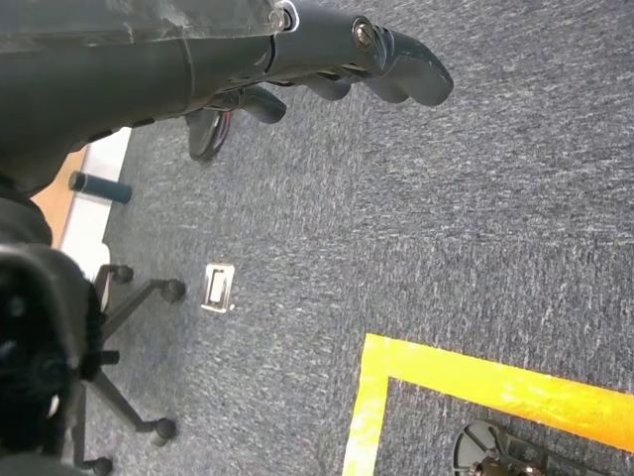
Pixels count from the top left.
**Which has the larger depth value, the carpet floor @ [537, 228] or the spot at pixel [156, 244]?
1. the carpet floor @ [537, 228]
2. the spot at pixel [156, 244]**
2

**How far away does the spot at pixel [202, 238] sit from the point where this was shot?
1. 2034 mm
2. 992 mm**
2

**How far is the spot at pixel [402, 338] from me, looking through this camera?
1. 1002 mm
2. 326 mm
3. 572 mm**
3

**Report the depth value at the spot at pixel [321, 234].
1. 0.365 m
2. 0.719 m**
2

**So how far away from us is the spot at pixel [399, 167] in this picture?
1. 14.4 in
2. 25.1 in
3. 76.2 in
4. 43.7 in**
2

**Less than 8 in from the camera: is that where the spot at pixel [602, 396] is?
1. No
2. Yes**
1

